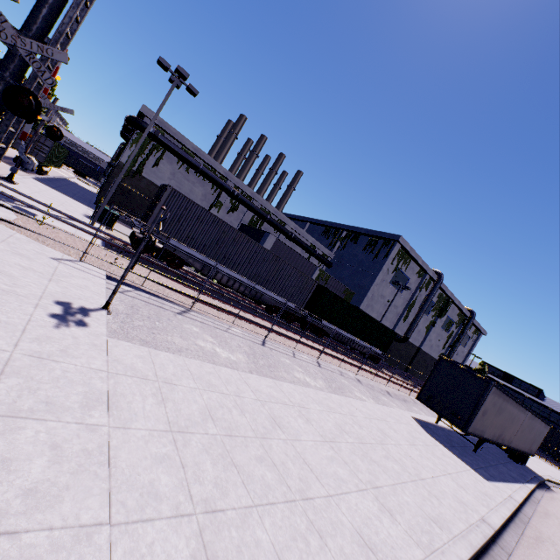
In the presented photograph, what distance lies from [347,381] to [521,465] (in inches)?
653

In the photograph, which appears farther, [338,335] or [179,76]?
[338,335]

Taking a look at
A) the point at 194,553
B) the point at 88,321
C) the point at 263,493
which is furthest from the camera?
the point at 88,321

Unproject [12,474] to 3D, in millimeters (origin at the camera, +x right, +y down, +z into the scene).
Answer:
(-2413, 1757, 2527)

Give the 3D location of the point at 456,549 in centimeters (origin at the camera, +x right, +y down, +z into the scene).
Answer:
(334, 509, 530)

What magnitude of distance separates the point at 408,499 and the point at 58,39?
43.9 feet

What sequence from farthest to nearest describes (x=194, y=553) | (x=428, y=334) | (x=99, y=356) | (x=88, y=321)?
1. (x=428, y=334)
2. (x=88, y=321)
3. (x=99, y=356)
4. (x=194, y=553)

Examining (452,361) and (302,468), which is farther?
(452,361)

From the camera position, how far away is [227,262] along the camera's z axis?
17469 millimetres

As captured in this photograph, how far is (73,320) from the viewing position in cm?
550

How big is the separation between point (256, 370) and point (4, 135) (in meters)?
9.34

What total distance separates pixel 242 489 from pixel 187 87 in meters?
19.4

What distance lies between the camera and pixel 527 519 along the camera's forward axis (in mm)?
10086

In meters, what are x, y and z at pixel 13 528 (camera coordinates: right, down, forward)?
(-2.09, 1.95, 2.20)

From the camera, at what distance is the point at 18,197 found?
1273 centimetres

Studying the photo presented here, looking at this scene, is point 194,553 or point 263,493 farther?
point 263,493

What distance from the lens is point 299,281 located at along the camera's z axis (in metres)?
20.8

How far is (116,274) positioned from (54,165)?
2986 centimetres

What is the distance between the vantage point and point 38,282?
20.3 ft

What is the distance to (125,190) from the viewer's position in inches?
1129

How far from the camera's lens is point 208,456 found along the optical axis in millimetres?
4062

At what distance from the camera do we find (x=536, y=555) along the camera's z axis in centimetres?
781

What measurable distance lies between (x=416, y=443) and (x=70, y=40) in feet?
55.4
